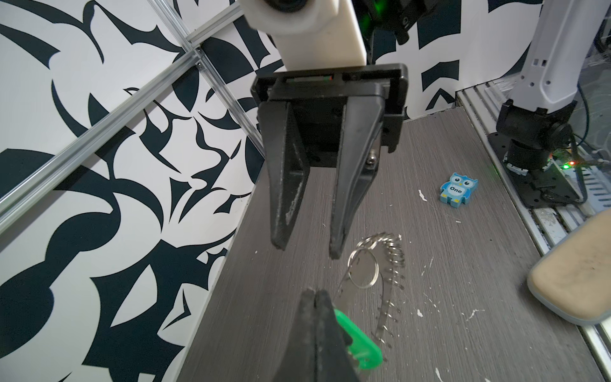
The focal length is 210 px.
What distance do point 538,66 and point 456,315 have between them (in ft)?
1.212

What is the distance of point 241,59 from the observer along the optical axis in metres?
0.694

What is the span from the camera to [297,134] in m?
0.141

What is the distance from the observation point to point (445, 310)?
1.155 ft

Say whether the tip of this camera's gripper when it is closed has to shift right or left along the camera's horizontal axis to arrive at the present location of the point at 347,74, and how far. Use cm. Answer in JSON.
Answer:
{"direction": "right", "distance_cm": 2.2}

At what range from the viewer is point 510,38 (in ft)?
1.812

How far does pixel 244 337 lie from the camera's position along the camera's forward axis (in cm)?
46.8

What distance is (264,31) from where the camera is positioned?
3.35 inches

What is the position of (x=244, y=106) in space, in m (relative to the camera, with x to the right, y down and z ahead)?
(-0.262, -0.274, 0.816)

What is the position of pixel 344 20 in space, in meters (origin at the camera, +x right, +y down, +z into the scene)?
(0.014, -0.070, 0.098)

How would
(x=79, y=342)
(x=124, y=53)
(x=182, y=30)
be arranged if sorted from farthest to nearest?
(x=182, y=30) → (x=124, y=53) → (x=79, y=342)

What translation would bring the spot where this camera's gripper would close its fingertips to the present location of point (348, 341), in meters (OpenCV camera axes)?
(0.017, 0.015, 0.001)

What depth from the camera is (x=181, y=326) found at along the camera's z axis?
53.2cm

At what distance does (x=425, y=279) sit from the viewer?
1.282 feet

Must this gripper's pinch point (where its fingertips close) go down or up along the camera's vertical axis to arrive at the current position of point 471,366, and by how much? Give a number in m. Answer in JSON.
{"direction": "down", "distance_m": 0.193}

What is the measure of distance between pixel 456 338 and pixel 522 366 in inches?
2.88

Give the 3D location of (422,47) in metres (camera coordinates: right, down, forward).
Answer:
(0.303, -0.350, 0.591)

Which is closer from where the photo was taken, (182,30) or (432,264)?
(432,264)

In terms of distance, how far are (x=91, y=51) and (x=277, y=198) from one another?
0.633 metres

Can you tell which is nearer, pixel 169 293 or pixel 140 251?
pixel 140 251

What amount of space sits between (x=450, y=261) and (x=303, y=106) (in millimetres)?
410

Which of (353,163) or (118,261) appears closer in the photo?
(353,163)

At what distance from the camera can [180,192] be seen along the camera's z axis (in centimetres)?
59.3

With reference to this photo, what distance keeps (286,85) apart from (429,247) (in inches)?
16.51

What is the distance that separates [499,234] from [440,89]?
18.04 inches

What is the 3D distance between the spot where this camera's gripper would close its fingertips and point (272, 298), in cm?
45.9

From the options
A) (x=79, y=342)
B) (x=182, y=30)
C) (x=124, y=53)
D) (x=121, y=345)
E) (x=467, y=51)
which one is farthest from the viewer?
(x=182, y=30)
